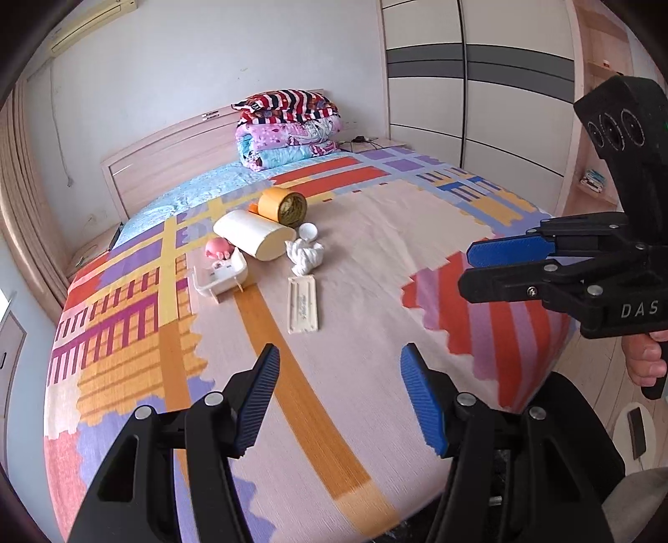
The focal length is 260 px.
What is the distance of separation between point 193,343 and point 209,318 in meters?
0.028

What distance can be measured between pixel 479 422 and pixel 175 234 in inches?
16.55

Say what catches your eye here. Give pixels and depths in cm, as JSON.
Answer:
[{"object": "bed", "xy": [376, 267], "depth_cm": 24.5}, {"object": "flat cream card", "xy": [304, 304], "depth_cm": 21.7}, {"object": "pink toy", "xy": [218, 249], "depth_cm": 25.9}, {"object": "crumpled white tissue", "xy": [305, 257], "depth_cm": 23.5}, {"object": "white tray", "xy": [221, 280], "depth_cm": 21.4}, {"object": "cream cylinder", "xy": [254, 239], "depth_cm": 24.6}]

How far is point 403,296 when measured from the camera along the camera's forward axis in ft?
0.709

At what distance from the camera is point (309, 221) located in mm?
316

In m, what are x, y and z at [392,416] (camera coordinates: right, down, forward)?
(0.033, 0.083, 0.145)

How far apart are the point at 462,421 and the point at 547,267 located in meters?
0.074

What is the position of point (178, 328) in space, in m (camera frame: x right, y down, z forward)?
(-0.153, 0.041, 0.204)

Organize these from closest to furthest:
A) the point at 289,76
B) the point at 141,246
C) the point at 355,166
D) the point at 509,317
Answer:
the point at 509,317 < the point at 141,246 < the point at 355,166 < the point at 289,76

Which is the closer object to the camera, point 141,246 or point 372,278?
point 372,278

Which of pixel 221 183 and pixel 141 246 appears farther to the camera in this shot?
pixel 221 183

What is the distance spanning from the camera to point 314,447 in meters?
0.133

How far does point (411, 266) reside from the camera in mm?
243

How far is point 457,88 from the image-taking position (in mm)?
1314

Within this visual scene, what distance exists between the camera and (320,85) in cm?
158.2

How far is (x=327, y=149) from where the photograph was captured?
1541 mm

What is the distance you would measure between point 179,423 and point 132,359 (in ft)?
0.612

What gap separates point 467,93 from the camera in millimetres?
1278
